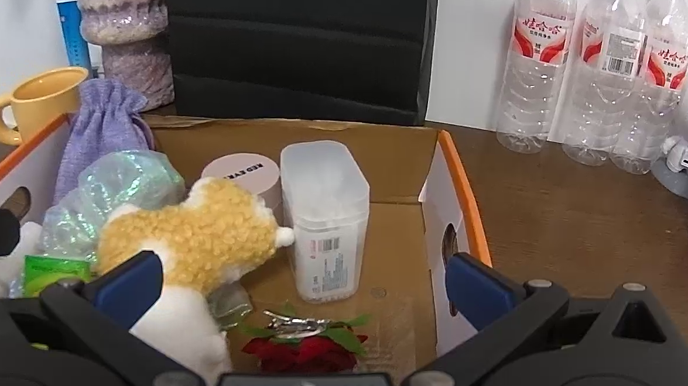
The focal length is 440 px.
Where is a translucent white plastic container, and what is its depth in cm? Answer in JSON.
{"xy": [327, 193], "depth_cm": 23.7}
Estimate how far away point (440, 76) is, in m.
0.473
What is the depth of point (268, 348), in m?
0.195
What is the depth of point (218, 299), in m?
0.237
